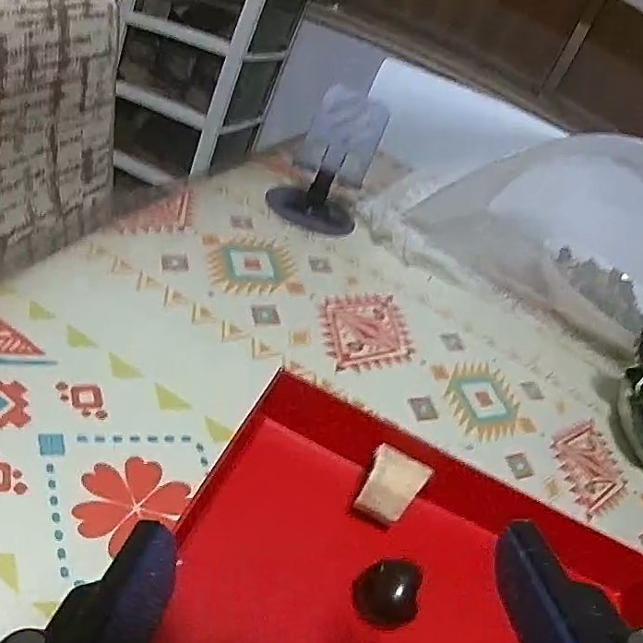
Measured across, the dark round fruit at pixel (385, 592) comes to 3 cm.
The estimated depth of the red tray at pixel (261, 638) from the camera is 20 cm.
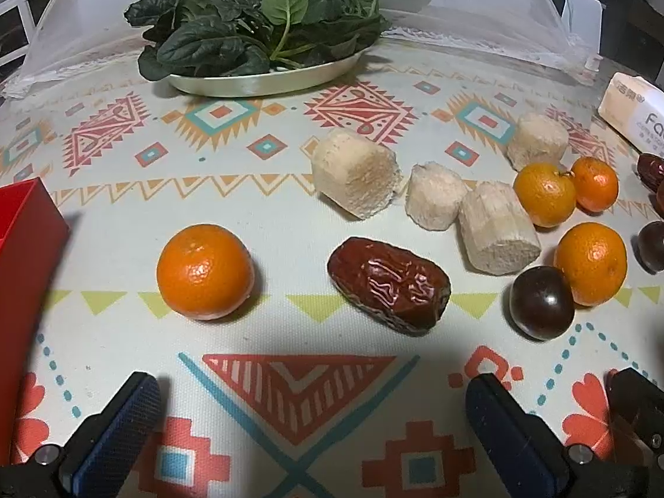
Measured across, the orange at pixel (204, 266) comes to 3 cm.
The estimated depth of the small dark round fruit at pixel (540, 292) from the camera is 11 cm.
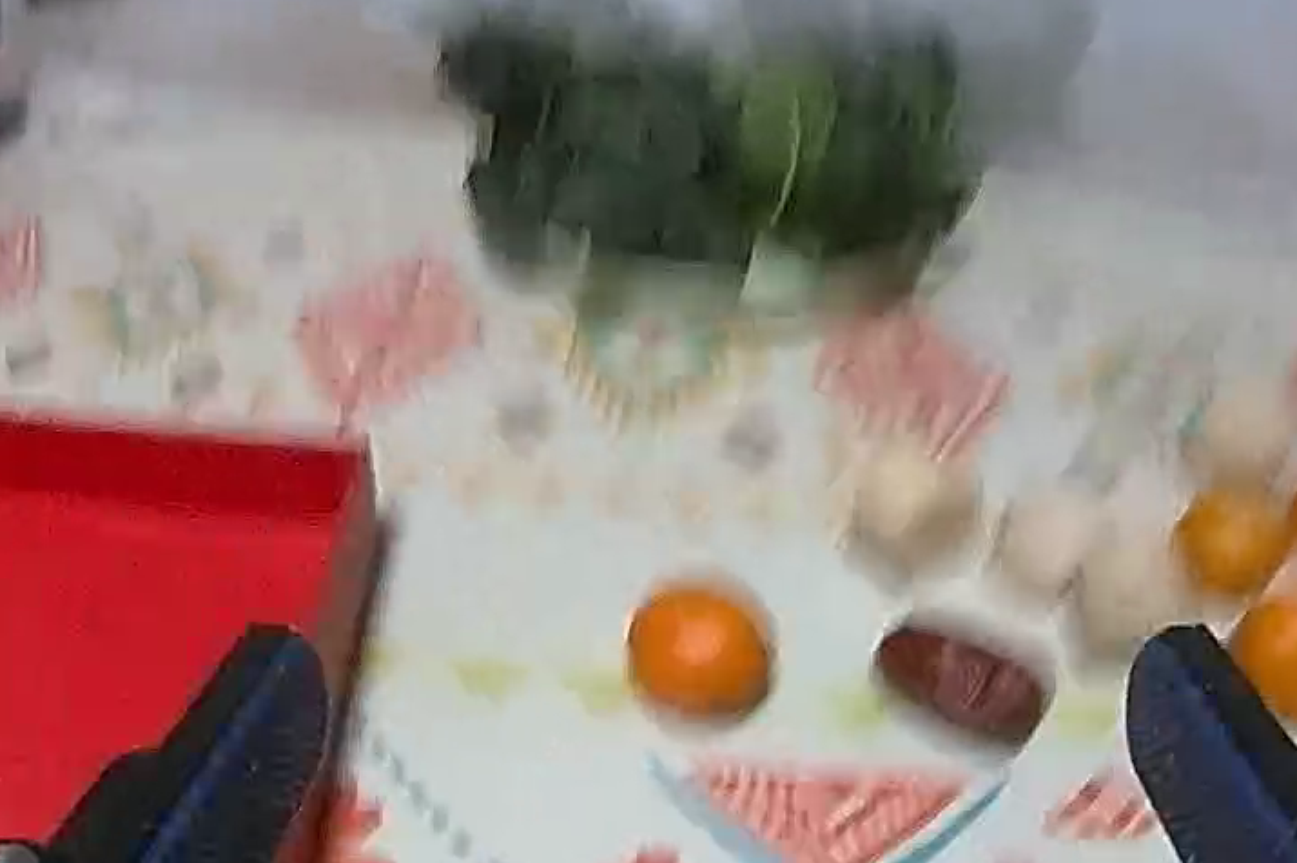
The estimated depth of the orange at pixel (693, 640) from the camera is 25 cm.
